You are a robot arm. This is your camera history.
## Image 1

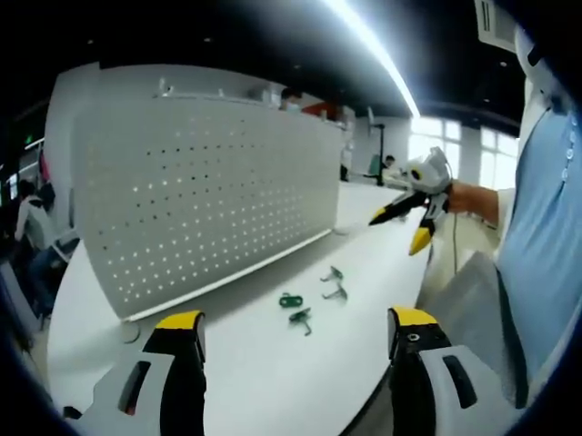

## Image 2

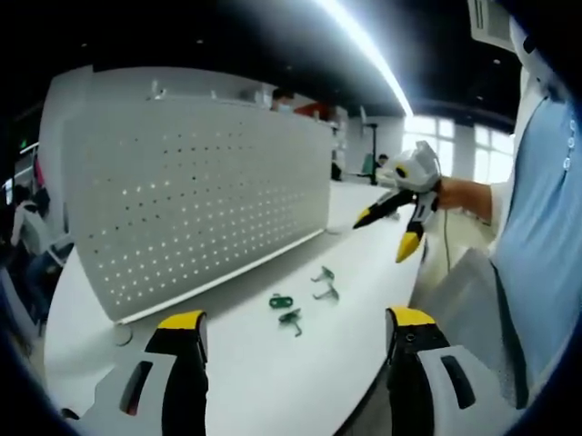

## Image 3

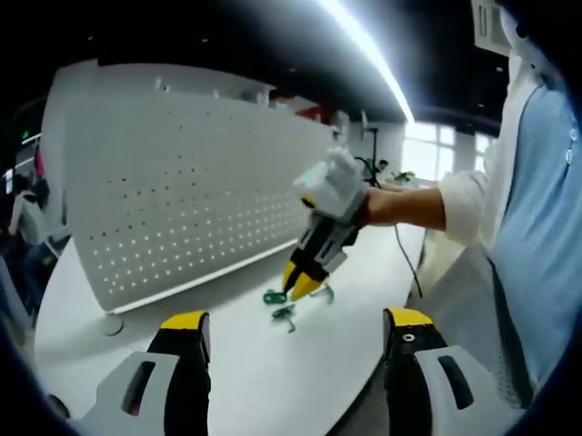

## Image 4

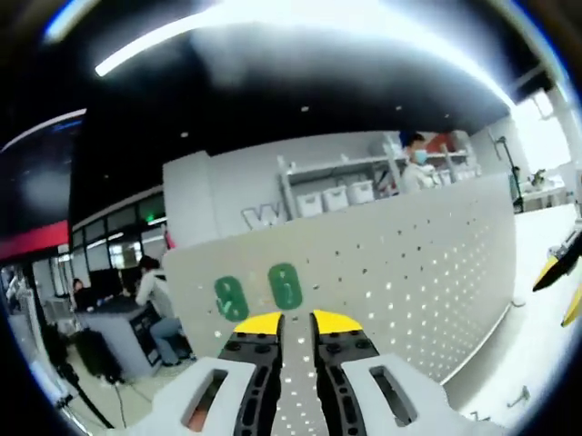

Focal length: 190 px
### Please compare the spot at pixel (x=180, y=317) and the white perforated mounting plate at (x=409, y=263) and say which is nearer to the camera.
the spot at pixel (x=180, y=317)

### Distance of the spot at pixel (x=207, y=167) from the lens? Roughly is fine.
~2588 mm

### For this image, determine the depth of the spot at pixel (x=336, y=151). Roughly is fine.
~2945 mm

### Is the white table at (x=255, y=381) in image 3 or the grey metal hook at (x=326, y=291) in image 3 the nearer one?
the white table

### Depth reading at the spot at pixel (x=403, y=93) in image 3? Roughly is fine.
~2837 mm

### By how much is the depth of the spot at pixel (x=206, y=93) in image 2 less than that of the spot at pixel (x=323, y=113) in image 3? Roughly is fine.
2045 mm

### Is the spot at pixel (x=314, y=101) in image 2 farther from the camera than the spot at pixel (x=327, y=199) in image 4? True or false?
true

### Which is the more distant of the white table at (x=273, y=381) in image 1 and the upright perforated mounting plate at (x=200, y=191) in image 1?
the upright perforated mounting plate

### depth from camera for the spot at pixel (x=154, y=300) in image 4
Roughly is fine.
~1404 mm

